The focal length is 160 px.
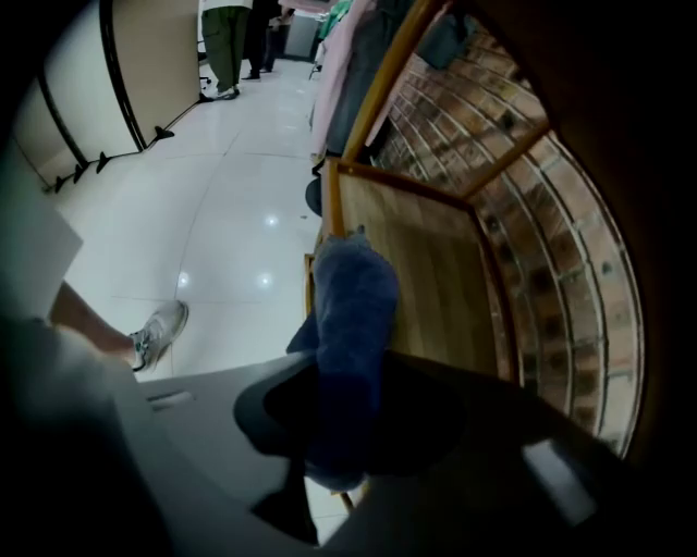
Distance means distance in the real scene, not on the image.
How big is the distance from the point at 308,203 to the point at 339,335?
71.1 cm

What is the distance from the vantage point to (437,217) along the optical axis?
0.739 feet

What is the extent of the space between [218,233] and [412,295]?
684 mm

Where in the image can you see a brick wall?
(550, 207)

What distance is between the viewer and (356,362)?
0.268 feet

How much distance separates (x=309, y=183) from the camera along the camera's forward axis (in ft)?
2.380

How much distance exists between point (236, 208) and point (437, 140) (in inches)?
30.19

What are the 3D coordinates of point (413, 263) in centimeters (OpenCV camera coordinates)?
(7.2, -1.2, 18.0)

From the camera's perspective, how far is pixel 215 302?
443mm

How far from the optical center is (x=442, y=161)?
384 millimetres

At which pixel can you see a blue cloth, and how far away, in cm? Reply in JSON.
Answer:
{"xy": [354, 309], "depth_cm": 9.3}

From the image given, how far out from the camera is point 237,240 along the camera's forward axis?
534mm

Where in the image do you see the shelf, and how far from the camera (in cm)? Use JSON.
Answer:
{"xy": [429, 277], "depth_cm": 18.4}

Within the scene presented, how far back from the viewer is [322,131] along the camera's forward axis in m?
0.440

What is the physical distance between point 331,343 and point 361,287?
3.6 cm

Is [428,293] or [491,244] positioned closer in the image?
[428,293]

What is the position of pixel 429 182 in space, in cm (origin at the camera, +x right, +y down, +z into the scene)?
(24.7, -28.4, 44.1)

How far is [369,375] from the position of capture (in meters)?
0.083

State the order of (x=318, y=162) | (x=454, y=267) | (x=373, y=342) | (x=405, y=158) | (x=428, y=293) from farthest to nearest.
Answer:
(x=318, y=162) → (x=405, y=158) → (x=454, y=267) → (x=428, y=293) → (x=373, y=342)

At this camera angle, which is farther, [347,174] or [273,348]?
[273,348]
